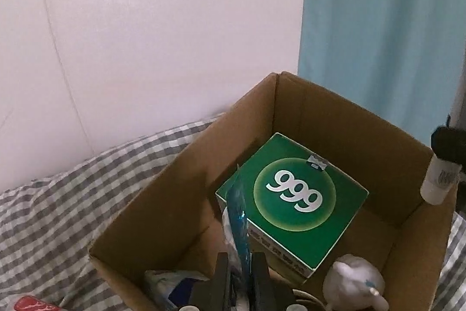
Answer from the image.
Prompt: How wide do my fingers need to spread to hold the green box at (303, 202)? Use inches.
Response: 3.4 inches

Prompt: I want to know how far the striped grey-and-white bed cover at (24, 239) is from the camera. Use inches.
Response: 9.2 inches

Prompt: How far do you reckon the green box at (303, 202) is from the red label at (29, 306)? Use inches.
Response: 10.3 inches

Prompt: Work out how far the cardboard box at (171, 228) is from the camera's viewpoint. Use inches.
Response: 7.6 inches

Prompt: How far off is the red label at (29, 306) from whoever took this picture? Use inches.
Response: 6.8 inches

